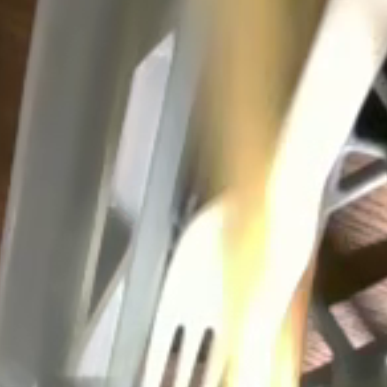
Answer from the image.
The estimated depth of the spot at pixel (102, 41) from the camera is 0.084 m.
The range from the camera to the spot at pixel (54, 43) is 0.084 m.
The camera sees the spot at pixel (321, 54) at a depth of 0.146 m.
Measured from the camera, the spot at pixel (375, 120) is 0.174 m away.
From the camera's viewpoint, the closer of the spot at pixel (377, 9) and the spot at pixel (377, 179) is the spot at pixel (377, 9).
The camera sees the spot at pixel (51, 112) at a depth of 0.085 m.
